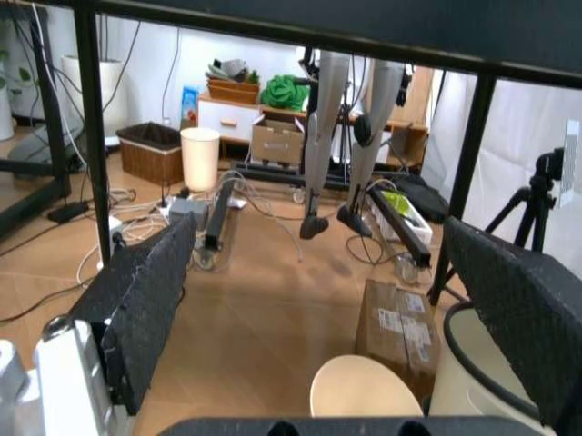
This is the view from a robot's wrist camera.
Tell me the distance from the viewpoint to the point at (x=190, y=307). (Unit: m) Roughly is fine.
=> The camera is 1.13 m from the point at (x=190, y=307).
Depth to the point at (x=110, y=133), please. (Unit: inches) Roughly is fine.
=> It's roughly 87 in from the lens.
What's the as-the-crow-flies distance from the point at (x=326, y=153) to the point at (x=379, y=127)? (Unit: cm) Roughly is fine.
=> About 24 cm.
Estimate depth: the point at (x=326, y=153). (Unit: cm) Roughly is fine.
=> About 115 cm from the camera.
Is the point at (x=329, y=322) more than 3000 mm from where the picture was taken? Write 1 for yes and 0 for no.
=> 0
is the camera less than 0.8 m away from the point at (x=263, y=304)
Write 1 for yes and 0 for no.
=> 0
